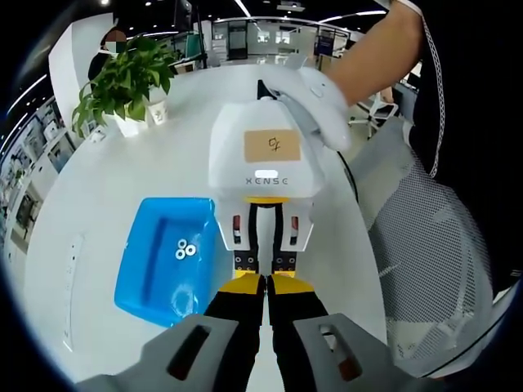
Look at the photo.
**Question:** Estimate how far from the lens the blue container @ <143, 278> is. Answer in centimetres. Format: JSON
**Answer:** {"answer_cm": 18.4}

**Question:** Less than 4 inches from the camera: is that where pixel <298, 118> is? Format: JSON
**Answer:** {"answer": true}

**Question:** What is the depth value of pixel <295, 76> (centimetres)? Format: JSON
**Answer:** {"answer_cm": 6.8}

